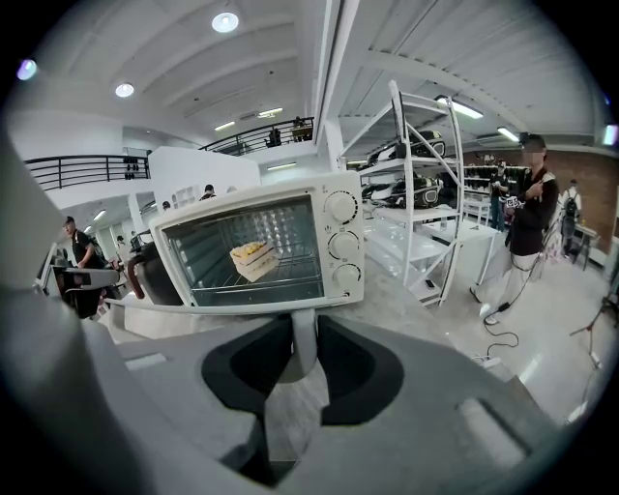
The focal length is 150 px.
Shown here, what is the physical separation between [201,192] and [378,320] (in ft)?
15.387

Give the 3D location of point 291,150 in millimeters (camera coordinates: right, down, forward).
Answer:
(-512, -3096, 4313)

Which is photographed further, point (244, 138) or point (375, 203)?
point (244, 138)

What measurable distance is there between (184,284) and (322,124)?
139.48 inches

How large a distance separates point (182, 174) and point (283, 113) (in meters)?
5.222

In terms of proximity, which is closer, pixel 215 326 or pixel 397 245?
pixel 215 326

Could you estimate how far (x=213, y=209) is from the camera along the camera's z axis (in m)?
0.213

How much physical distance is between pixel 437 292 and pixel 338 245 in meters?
1.720

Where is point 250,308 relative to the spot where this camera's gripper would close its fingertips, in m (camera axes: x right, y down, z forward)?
(-0.092, 0.058, 0.126)

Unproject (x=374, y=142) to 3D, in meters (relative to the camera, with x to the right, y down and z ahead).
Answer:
(0.906, -1.372, 1.633)

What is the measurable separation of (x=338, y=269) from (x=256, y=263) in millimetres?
167

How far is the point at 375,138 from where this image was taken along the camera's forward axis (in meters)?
1.463

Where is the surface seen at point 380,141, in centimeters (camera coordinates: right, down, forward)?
(97.5, -137.2, 159.5)

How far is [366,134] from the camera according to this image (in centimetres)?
130.9

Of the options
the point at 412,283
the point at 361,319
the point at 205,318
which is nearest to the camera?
the point at 361,319

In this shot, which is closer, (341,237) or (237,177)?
(341,237)

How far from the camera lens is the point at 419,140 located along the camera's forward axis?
767 millimetres

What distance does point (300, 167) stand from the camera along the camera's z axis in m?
5.210

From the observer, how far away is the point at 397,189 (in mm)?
1204

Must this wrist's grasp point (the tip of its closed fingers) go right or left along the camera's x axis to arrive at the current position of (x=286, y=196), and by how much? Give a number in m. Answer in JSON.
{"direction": "left", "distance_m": 0.024}

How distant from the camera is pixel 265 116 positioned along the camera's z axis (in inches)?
211.29

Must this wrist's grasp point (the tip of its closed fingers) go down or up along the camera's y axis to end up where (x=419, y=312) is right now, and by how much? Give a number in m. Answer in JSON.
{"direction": "down", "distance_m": 0.086}

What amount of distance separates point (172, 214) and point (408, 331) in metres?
0.478

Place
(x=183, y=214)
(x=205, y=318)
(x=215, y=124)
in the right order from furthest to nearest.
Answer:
(x=215, y=124)
(x=205, y=318)
(x=183, y=214)

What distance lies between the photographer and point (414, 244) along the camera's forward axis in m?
1.322

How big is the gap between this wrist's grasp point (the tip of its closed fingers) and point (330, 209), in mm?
160

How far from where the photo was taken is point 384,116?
85.3cm
